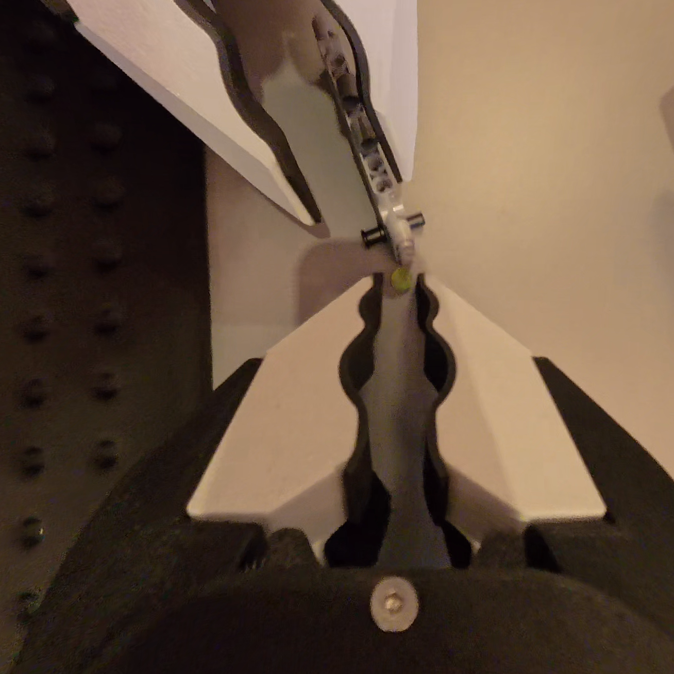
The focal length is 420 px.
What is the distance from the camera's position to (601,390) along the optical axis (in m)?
0.135

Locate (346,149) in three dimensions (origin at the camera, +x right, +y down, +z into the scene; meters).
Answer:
(0.005, -0.075, 0.163)

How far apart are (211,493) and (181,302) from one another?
0.100 meters

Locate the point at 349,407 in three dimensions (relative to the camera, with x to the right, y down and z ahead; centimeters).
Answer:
(0.3, 1.4, 8.3)

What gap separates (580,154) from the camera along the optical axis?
0.472 ft

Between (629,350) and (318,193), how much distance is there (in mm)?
131

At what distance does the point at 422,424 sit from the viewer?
0.148 meters

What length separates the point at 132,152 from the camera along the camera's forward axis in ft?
0.521

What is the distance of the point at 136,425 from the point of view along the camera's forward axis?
0.485 feet

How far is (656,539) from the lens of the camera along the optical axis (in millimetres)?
55

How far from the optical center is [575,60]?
0.482ft

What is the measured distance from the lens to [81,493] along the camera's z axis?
148mm

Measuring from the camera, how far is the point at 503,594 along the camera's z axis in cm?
4.9

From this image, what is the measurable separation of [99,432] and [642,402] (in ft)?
0.600

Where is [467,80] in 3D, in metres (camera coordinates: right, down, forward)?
(0.053, -0.103, 0.155)
